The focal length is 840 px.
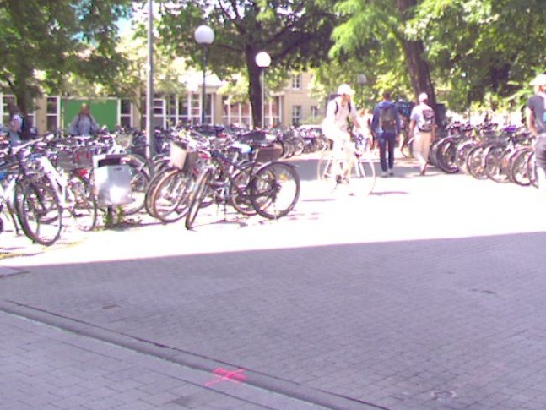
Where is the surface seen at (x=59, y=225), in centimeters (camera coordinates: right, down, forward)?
(-236, 19, 987)

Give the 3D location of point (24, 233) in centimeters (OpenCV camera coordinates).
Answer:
(-287, 29, 1032)

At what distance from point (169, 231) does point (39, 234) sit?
144 cm

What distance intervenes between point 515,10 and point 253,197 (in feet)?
23.3

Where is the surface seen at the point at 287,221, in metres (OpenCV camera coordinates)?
(0.19, 0.19, 10.44)

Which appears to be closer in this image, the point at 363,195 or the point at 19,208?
the point at 19,208

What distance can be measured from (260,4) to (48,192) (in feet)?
104

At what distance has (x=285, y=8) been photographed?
139ft

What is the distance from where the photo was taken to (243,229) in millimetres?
9883

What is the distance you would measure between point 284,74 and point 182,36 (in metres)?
10.1

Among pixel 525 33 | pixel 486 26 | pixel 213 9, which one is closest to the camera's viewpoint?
pixel 525 33

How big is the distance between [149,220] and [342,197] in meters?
3.24

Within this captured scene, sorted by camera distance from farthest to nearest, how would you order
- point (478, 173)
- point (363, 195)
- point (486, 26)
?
point (486, 26), point (478, 173), point (363, 195)

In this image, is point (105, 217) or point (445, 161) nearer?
point (105, 217)

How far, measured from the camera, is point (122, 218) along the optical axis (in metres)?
10.9

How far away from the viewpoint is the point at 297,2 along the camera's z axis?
1745 inches

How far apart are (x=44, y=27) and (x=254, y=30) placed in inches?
697

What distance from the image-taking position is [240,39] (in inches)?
1720

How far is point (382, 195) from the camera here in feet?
43.0

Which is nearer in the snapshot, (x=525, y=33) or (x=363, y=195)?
(x=363, y=195)

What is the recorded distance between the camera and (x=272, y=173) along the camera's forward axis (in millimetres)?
11090

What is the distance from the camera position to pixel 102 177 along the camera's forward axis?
1282cm

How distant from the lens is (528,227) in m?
9.40
